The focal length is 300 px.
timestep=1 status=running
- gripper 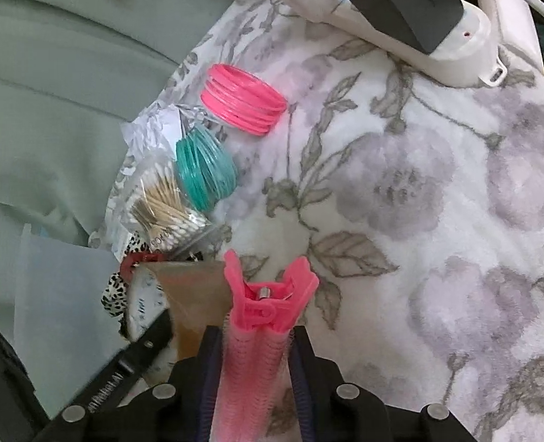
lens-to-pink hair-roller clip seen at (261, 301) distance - 111 mm.
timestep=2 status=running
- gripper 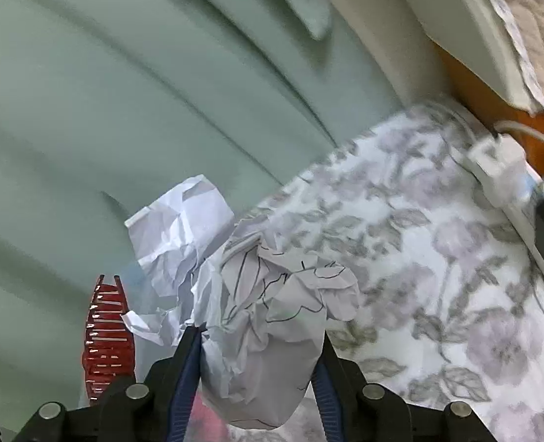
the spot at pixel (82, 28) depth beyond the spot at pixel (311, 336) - 198 mm.
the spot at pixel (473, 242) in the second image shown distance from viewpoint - 254 mm.
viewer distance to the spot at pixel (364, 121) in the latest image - 440 mm.
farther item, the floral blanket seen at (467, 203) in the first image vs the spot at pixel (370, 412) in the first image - The floral blanket seen at (467, 203) in the first image.
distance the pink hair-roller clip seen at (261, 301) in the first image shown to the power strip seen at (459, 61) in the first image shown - 150 mm.
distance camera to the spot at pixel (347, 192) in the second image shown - 425 mm.
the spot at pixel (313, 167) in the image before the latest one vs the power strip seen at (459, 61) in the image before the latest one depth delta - 79 mm.
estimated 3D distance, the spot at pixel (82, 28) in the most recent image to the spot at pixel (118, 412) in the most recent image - 450 mm.
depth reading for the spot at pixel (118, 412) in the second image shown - 56 mm.
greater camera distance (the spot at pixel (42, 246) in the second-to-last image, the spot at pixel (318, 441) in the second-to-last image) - The spot at pixel (42, 246) in the second-to-last image.
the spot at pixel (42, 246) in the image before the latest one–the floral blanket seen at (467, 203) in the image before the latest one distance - 428 mm.
